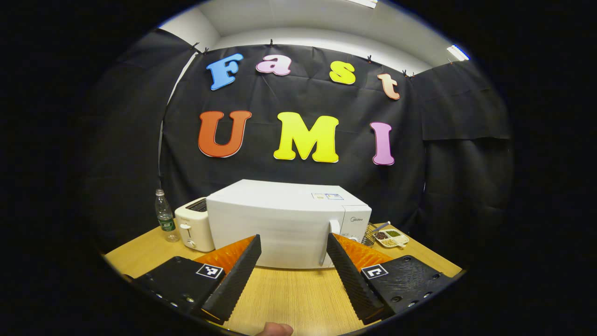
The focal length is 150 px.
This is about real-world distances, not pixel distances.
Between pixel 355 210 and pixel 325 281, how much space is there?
0.241m

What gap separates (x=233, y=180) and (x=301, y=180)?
349mm

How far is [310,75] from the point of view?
0.732m

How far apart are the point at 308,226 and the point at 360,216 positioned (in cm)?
12.1

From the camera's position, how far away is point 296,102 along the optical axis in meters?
0.740

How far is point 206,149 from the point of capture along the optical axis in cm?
69.2

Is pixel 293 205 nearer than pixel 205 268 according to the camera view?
No

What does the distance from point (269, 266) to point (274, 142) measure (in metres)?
0.619

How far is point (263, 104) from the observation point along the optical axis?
2.381ft

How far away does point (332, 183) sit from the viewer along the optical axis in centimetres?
75.6

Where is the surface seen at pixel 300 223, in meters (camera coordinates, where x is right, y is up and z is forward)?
(0.009, -0.130, 0.296)

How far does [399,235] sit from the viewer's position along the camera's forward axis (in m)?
0.478

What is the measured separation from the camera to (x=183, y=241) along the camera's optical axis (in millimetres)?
319

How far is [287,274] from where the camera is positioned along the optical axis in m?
0.313

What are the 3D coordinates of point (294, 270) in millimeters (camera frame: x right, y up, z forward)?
(-5, -324, 330)

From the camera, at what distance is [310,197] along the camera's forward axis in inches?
14.98

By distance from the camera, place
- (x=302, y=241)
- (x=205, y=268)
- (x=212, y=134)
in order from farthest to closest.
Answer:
(x=212, y=134), (x=302, y=241), (x=205, y=268)

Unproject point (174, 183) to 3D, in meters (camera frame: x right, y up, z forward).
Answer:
(-0.708, -0.093, 0.651)

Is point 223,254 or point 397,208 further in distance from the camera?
point 397,208

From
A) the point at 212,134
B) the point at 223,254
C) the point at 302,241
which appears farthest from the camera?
the point at 212,134

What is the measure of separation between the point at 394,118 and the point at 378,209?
66.3 centimetres

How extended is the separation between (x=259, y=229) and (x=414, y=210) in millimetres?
1079

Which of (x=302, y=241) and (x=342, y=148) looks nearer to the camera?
(x=302, y=241)
